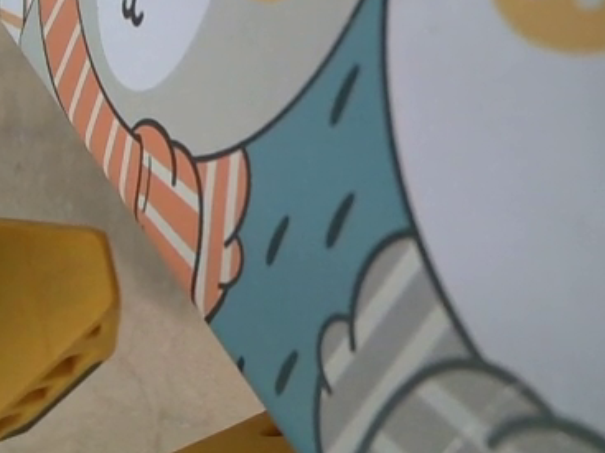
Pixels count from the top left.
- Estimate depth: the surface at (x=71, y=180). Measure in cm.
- Approximately 26 centimetres.
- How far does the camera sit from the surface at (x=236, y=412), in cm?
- Approximately 18 centimetres.
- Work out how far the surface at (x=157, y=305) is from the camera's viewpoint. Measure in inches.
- Approximately 8 inches.
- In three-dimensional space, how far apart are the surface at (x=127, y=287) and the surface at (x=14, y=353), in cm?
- Approximately 8 centimetres.
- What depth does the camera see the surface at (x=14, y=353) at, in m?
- Approximately 0.14 metres.
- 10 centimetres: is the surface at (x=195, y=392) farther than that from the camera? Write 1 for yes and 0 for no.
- 1
